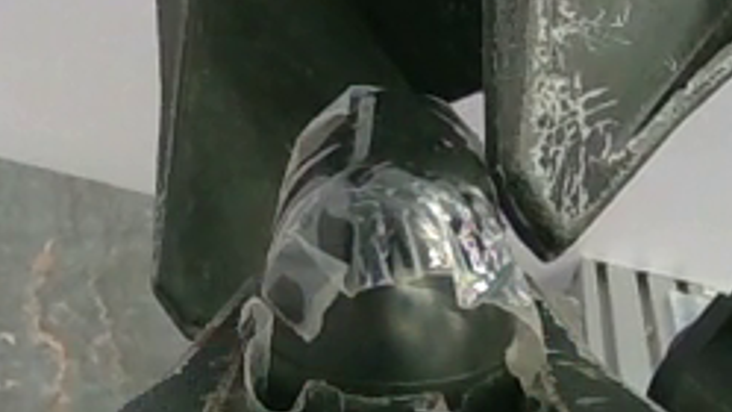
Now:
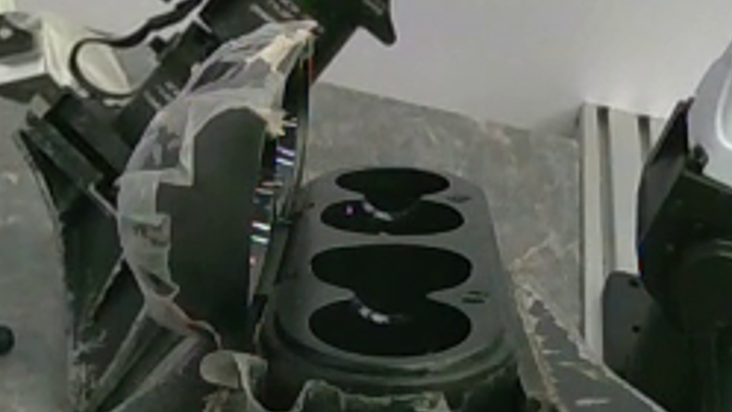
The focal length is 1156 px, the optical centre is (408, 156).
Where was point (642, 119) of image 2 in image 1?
[640, 275]
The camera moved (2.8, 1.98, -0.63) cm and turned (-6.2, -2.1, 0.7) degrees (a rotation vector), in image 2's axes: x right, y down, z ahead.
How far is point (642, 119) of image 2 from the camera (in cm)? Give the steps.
Match in image 1: (640, 275)
Lens distortion: small
Corrected for the turn = (640, 275) rotated by (6.2, 2.1, -0.7) degrees = (684, 147)
Disparity in x = 684 - 642 = 42 px
Pixels from centre = 684 - 408 = 276 px
Depth = (focal length * move right - pixels from centre * move ahead) / disparity = (1156 * 2.8 - 276 * (-0.63)) / 42 = (3236.8 - (-173.88)) / 42 = 3410.68 / 42 = 81.2 cm
